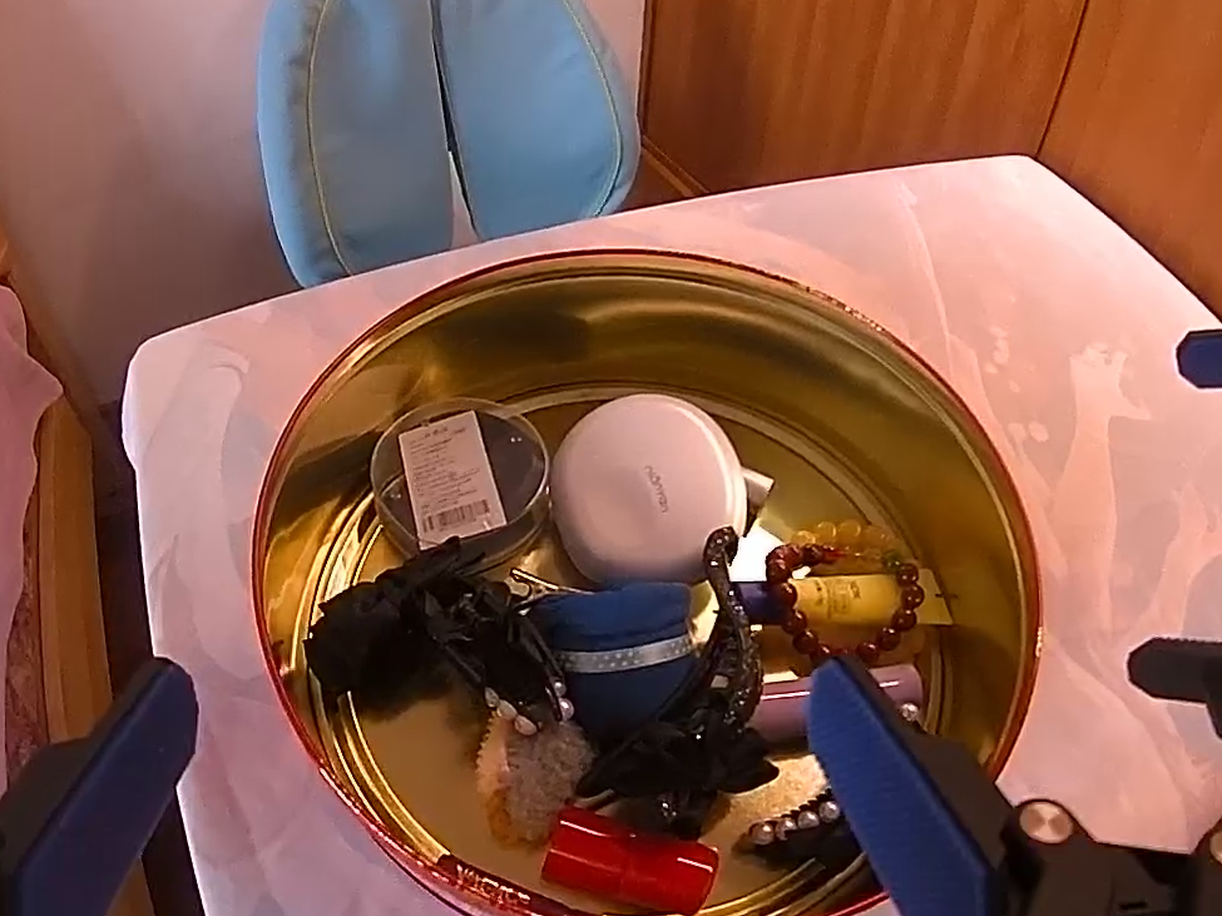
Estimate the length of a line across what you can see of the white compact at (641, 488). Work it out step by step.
Real size ≈ 8.0 cm
Opposite edges: (550, 490), (748, 487)
Size in pixels = sqrt((748 - 550)^2 + (490 - 487)^2) = 198 px
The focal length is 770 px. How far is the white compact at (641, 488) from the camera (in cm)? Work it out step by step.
Distance from the camera = focal length * real size / size in pixels = 770 * 8.0 / 198 = 31.1 cm
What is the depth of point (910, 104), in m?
0.717
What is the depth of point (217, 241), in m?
1.169
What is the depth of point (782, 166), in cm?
98.3
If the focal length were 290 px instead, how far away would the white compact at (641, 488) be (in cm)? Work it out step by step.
Distance from the camera = focal length * real size / size in pixels = 290 * 8.0 / 198 = 11.7 cm
